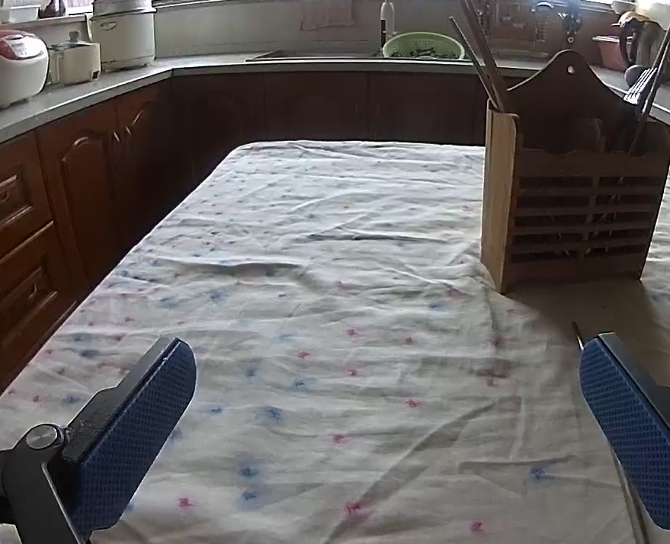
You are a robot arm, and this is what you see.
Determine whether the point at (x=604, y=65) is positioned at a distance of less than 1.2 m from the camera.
no
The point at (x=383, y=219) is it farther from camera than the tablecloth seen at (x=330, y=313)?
yes
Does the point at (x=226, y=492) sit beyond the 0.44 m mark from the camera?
no
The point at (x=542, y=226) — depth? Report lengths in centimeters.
33.1 cm
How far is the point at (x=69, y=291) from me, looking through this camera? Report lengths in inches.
44.1 in
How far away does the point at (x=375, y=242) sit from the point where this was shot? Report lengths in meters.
0.437 m
